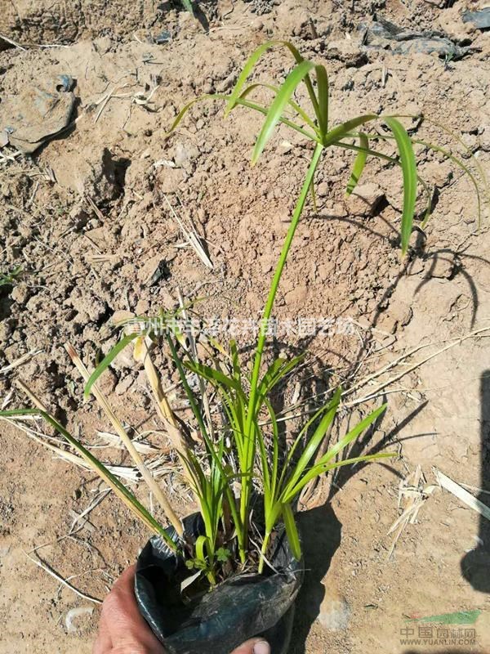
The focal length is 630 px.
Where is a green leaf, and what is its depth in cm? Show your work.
Location: (407, 176)
Opposite edges: (394, 118), (406, 252)
Apparent span = √((406 − 394)² + (252 − 118)²) = 135 px
Real span ≈ 8.7 cm
Depth = focal length × real span ÷ apparent span = 630 × 8.7 ÷ 135 = 40.6 cm
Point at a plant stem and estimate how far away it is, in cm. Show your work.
Location: (266, 320)
Opposite edges: (243, 545), (318, 143)
Apparent span = √((318 − 243)² + (545 − 143)²) = 409 px
Real span ≈ 34.3 cm
Depth = focal length × real span ÷ apparent span = 630 × 34.3 ÷ 409 = 52.8 cm
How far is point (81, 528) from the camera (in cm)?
79.4
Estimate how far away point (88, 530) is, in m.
0.794
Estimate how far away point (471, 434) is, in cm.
80.5
